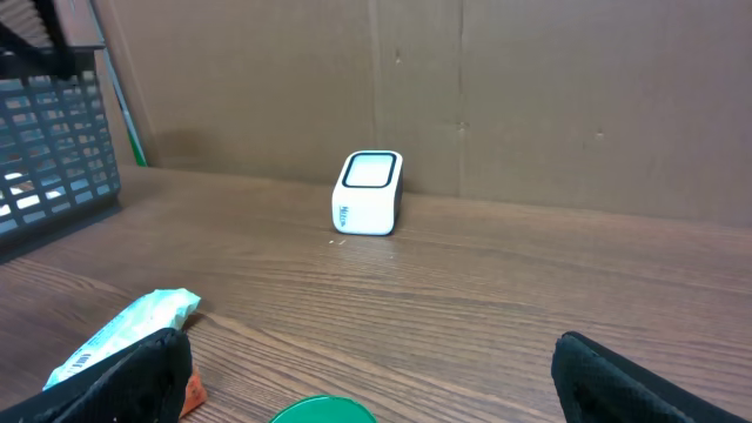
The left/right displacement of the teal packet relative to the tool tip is 210 millimetres left.
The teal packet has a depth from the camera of 372 millimetres.
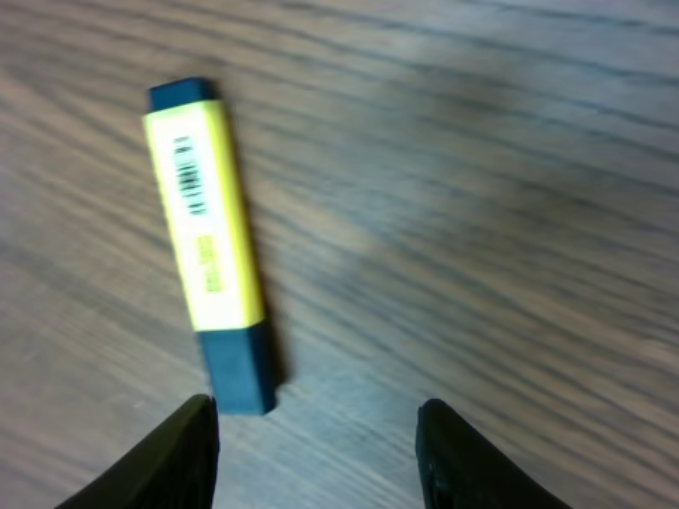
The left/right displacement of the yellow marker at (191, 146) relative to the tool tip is 41 millimetres left.
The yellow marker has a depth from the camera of 144 millimetres.
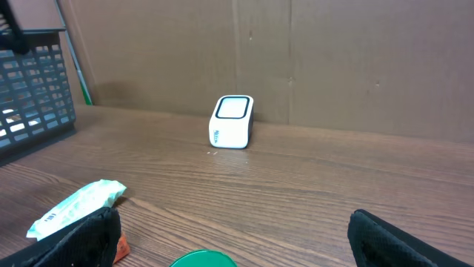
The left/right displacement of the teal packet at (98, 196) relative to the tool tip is 215 millimetres left.
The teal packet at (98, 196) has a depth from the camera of 373 millimetres.
